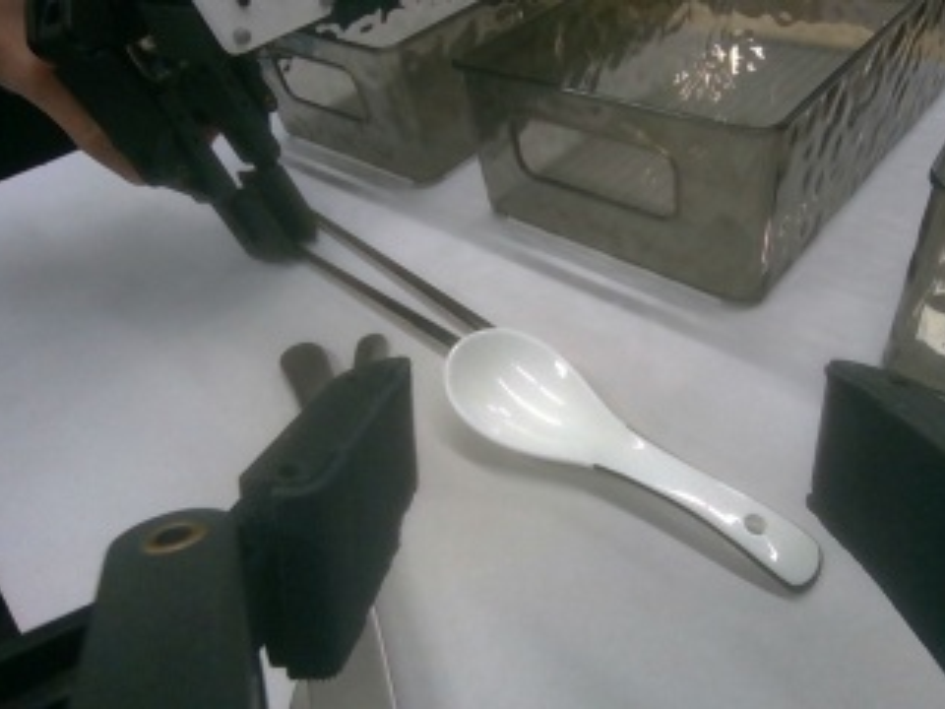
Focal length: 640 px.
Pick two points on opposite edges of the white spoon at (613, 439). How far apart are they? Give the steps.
Actual size ≈ 12.8 cm
Edges: (450, 358), (810, 538)
Apparent size = √((810 − 450)² + (538 − 358)²) = 402 px
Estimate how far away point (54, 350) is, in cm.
29.7
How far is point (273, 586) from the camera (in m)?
0.067
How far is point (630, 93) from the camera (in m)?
0.385
